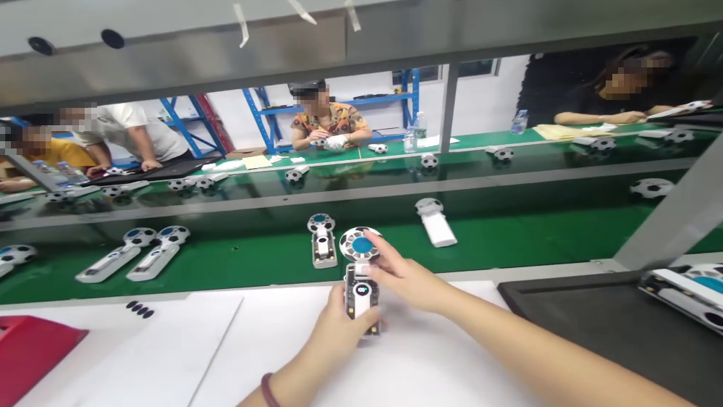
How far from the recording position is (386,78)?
112.46 inches

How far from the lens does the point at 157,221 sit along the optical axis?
1.796m

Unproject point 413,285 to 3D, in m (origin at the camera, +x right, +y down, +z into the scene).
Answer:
(0.058, 0.123, 0.270)

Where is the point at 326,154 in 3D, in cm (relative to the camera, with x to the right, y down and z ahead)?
(-21.3, -38.9, 132.0)

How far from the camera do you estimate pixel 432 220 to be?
509mm

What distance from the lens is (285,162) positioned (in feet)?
4.102

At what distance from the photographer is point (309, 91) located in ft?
3.795

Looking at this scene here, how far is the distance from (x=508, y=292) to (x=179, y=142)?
2.351 metres

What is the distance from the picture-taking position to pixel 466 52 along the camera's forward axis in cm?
78.6

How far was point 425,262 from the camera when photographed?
19.67 inches

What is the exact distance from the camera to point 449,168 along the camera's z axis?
3.798ft

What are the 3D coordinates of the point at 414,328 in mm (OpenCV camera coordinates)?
(72, 229, 333)

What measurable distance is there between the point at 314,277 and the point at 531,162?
5.690ft

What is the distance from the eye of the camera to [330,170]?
129.1cm

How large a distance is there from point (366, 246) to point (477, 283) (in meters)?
0.214
